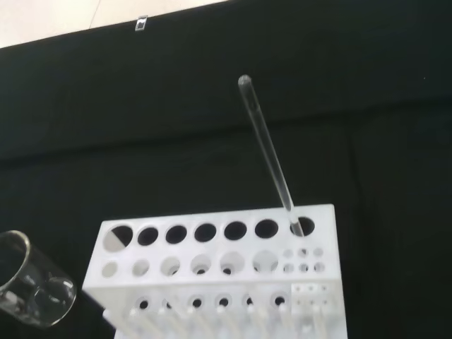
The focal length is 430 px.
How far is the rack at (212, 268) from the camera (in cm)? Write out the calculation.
Real size ≈ 22.7 cm
Edge pixels: (83, 289), (340, 271)
Size in the image = √((340 - 83)² + (289 - 271)²) = 258 px
Distance from the camera = focal length · real size / size in the image = 430 · 22.7 / 258 = 37.8 cm
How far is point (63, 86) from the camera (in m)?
0.768
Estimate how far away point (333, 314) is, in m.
0.397
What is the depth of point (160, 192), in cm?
55.7
